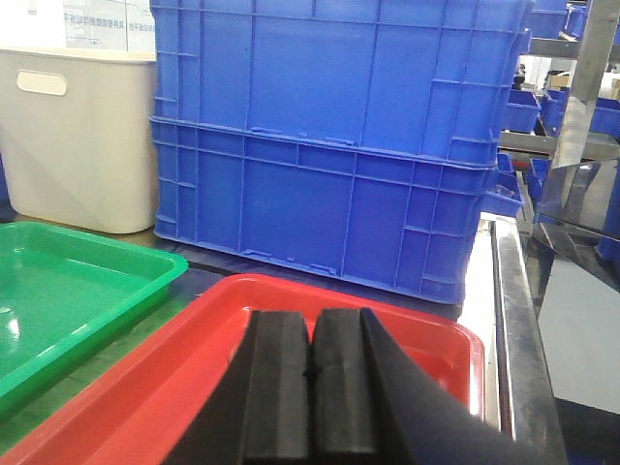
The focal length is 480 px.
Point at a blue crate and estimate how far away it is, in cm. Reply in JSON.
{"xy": [403, 77], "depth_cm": 48.9}
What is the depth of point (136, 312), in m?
0.451
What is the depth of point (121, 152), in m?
0.609
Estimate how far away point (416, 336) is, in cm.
44.4
